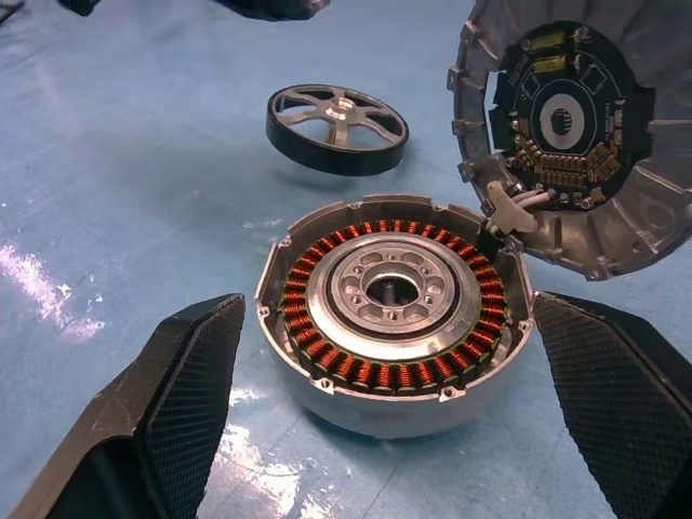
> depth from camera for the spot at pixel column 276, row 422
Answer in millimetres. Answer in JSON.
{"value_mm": 155}
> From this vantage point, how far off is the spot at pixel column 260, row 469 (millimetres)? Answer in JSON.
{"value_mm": 143}
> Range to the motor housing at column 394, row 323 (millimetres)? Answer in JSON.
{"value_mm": 145}
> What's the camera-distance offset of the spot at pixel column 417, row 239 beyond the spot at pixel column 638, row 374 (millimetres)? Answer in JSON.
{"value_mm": 107}
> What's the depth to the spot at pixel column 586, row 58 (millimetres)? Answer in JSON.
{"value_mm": 116}
